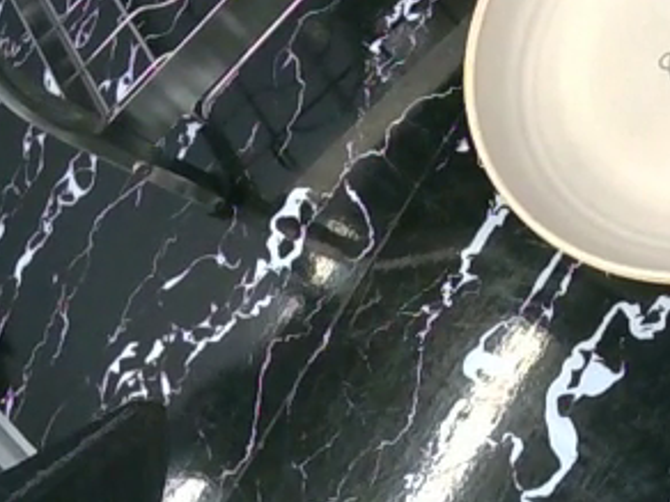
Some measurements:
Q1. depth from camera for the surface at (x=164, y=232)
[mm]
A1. 498 millimeters

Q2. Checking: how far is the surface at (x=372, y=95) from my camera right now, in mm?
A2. 445 millimeters

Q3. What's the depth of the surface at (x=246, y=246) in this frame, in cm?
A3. 46.4 centimeters

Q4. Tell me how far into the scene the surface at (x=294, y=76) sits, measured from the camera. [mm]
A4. 475 millimeters

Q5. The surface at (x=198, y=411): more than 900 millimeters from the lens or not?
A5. no

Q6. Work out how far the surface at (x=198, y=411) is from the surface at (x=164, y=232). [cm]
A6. 10.2 centimeters

